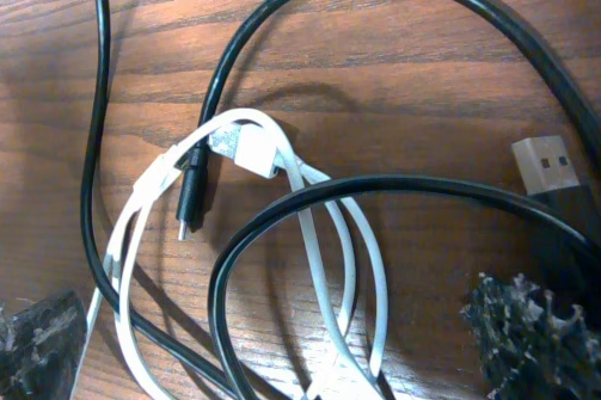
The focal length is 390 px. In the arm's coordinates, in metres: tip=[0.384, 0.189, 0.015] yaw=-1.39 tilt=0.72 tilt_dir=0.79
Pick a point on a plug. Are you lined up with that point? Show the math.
Plug: at (546, 162)
Going straight down, the gripper lands at: (304, 312)
Error right in the image ≈ 0.063 m
Error up in the image ≈ 0.040 m
Image right, in the arm's axes = (cos(yaw), sin(yaw)) = (cos(-1.39), sin(-1.39)) = (0.180, -0.984)
Image up, in the arm's axes = (-sin(yaw), cos(yaw)) = (0.984, 0.180)
Move = error right × image right + error up × image up = 0.063 × (0.180, -0.984) + 0.040 × (0.984, 0.180) = (0.051, -0.055) m
Target = tip + move = (0.384, 0.189) + (0.051, -0.055) = (0.435, 0.134) m
Distance to move = √(0.051² + (-0.055)²) = 0.075 m
Lined up (within 0.02 m)? 0.075 ≥ 0.02, so no
